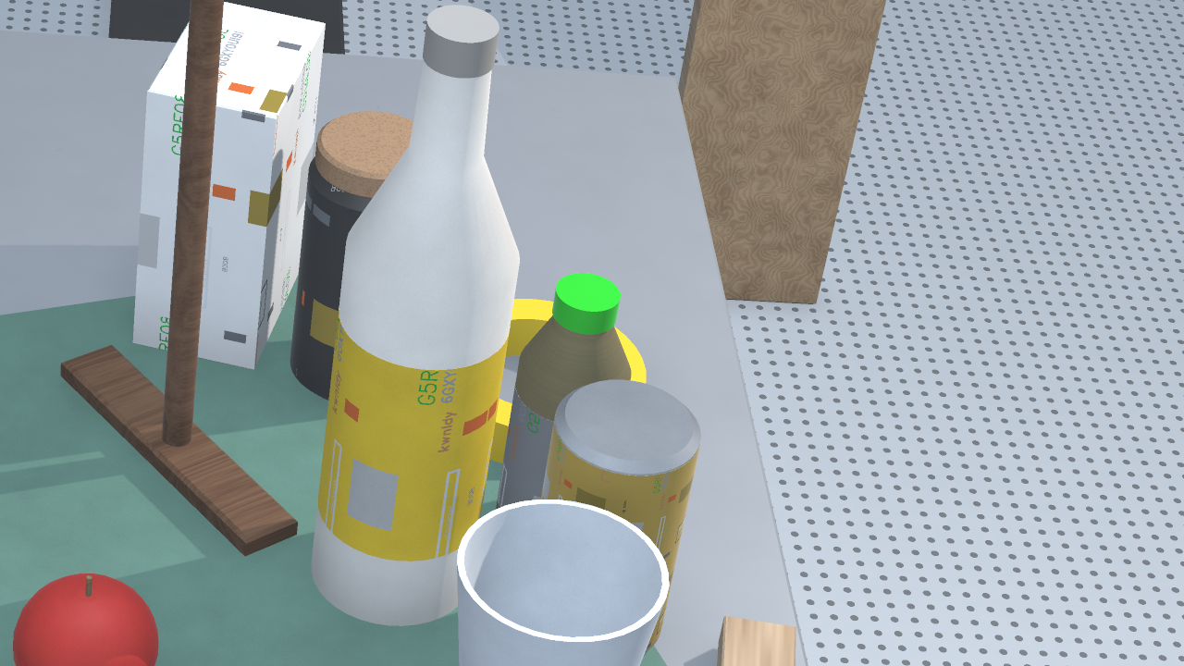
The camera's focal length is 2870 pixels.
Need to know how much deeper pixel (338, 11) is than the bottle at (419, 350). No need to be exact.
It's 1.7 meters deeper.
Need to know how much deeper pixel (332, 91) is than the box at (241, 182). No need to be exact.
It's 0.3 meters deeper.
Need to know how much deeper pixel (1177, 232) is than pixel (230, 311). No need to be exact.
It's 1.9 meters deeper.
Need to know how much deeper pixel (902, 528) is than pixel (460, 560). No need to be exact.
It's 1.6 meters deeper.
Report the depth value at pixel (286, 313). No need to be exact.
Depth: 1.5 meters.
